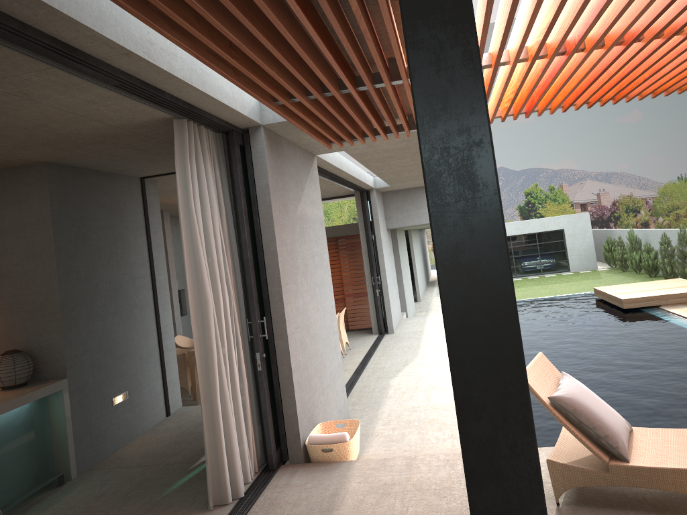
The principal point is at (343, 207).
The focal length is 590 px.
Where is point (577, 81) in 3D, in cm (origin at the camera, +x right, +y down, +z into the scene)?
(172, -93, 436)

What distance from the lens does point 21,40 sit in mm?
2671

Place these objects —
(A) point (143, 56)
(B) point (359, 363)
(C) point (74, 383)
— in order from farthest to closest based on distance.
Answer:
(B) point (359, 363)
(C) point (74, 383)
(A) point (143, 56)

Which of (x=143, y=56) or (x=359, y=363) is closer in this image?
(x=143, y=56)

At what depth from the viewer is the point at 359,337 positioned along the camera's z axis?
42.9 ft

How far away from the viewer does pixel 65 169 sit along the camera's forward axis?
5921 millimetres

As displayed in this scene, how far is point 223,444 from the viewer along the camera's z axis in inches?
175

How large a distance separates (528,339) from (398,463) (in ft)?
21.3

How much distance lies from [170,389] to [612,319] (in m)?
8.46

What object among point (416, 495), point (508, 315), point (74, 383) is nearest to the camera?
point (508, 315)

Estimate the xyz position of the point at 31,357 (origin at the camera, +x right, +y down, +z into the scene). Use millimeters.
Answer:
(-2903, 1395, 5511)

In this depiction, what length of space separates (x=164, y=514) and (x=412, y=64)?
4.43 m

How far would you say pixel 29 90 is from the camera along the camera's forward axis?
3508mm

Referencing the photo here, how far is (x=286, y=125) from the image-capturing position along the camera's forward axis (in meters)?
5.41

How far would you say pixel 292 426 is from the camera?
16.8 ft

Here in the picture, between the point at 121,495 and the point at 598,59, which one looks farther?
the point at 121,495

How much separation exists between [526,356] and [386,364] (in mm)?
2288

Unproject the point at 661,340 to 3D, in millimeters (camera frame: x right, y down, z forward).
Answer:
(4968, 2069, 9252)

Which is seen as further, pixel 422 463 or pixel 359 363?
pixel 359 363

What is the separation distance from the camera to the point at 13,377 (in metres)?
5.28

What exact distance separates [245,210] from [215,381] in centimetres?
146

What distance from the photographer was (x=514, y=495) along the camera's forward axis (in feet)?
3.20

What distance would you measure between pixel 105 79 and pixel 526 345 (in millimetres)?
8761
